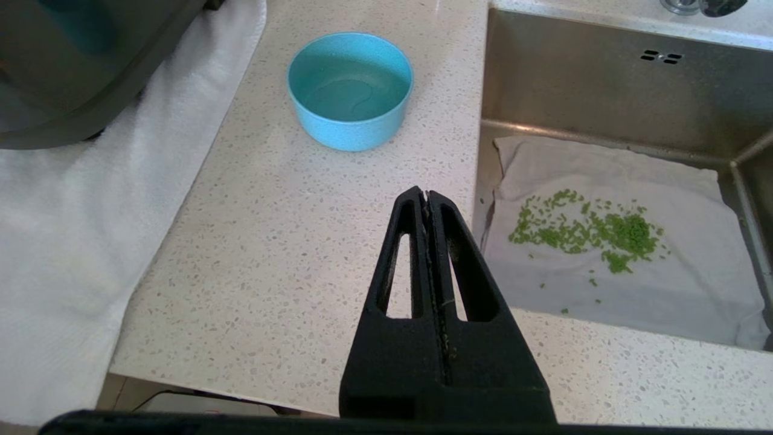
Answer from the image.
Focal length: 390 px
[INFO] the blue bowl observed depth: 15.7 in
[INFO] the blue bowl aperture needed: 4.4 in
